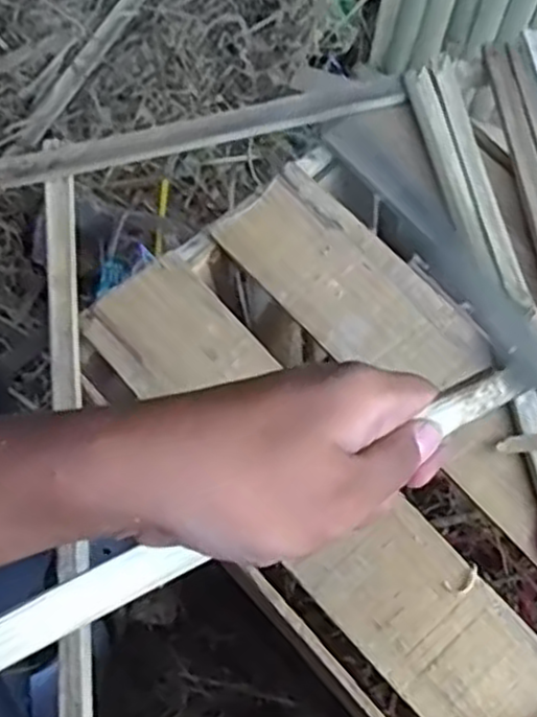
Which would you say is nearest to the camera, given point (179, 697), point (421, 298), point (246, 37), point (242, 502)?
point (242, 502)

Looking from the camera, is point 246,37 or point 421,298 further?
point 246,37

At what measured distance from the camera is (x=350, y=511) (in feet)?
0.889

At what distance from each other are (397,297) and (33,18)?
0.734 metres

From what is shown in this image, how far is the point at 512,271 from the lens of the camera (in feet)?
1.857

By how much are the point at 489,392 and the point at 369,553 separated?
0.223 metres

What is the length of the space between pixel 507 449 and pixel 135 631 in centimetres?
44.8

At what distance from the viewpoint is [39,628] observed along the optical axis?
281 millimetres

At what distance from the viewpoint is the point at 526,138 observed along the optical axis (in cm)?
62.2

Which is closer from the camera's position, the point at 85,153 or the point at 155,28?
the point at 85,153

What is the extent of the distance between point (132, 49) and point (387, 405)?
911mm

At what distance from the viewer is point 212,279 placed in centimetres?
62.5

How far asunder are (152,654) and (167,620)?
0.037 metres

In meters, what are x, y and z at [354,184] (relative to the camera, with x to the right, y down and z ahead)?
(0.071, -0.132, 0.641)

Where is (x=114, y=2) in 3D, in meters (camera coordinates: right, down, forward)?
(-0.191, -0.446, 1.111)

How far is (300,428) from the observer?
0.266 meters

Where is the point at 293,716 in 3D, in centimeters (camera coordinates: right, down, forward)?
(2.5, 36.5, 75.6)

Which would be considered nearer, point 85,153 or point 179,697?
point 85,153

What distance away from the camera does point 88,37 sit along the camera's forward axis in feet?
3.596

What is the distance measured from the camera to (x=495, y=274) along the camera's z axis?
0.567m

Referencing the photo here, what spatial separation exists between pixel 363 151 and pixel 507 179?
0.381ft

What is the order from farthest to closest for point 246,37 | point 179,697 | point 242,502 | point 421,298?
point 246,37
point 179,697
point 421,298
point 242,502

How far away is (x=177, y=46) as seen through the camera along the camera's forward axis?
3.515 ft
